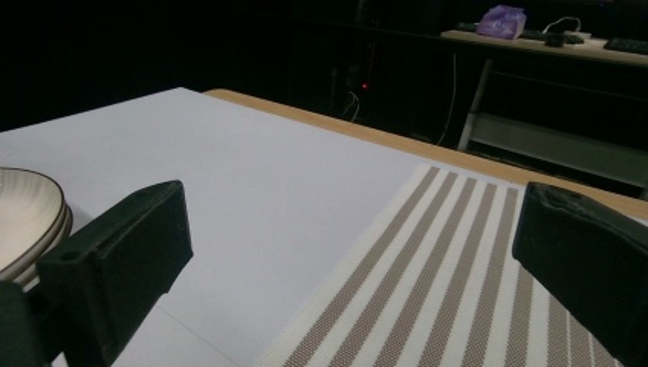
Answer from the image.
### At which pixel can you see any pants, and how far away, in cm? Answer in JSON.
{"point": null, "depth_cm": null}

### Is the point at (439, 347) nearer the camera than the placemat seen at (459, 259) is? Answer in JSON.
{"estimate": true}

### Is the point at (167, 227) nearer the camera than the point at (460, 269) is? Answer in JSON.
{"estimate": true}

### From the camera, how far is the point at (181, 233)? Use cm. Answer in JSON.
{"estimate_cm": 8.6}

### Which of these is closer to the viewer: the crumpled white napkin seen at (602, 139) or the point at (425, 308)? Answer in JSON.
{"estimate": null}

